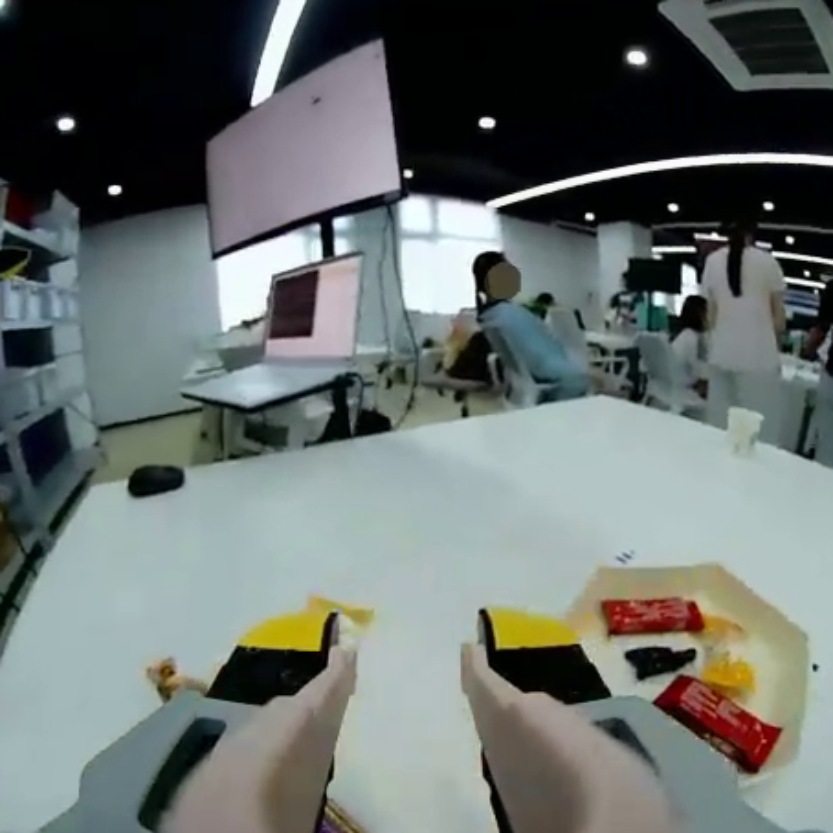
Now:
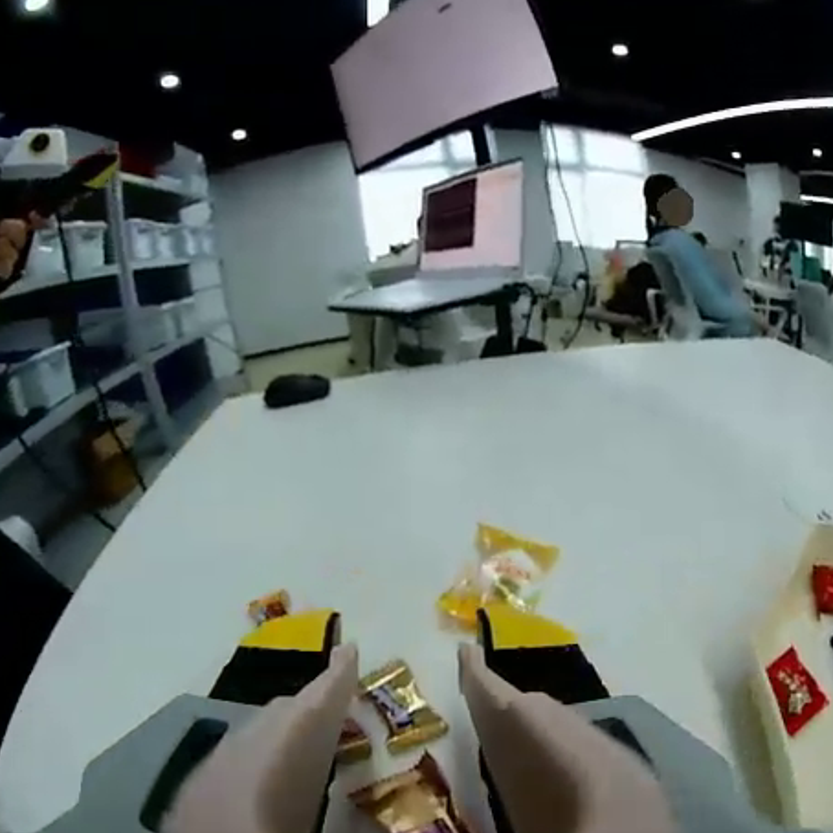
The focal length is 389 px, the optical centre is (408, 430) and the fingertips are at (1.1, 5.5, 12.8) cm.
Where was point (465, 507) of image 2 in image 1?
[300, 581]
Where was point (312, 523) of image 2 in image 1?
[182, 602]
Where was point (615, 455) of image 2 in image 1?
[429, 529]
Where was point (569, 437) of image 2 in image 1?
[390, 517]
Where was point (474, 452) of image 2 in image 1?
[308, 535]
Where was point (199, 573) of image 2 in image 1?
[99, 647]
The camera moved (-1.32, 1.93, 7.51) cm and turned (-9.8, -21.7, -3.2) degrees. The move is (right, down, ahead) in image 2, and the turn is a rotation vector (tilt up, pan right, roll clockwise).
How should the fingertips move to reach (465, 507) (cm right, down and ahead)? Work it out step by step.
Match in image 1: (300, 581)
Lens distortion: too large to triangulate
Estimated depth ≈ 27.1 cm
Right of the camera = (x - centre x) * depth / focal length = (465 - 408) * 27.1 / 389 = 4.0 cm
Down from the camera = (y - centre y) * depth / focal length = (507 - 430) * 27.1 / 389 = 5.4 cm
Offset = (right, down, depth) - fingertips = (4.0, 5.4, 27.1) - (1.1, 5.5, 12.8) = (2.9, -0.1, 14.3) cm
Between the fingers? no
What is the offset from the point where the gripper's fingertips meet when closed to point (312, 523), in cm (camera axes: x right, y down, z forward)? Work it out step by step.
Match in image 1: (182, 602)
Lens distortion: too large to triangulate
Estimated depth ≈ 27.5 cm
Right of the camera ≈ -7.0 cm
Down from the camera ≈ 6.9 cm
Offset = (right, down, depth) - fingertips = (-7.0, 6.9, 27.5) - (1.1, 5.5, 12.8) = (-8.1, 1.4, 14.7) cm
Between the fingers? no
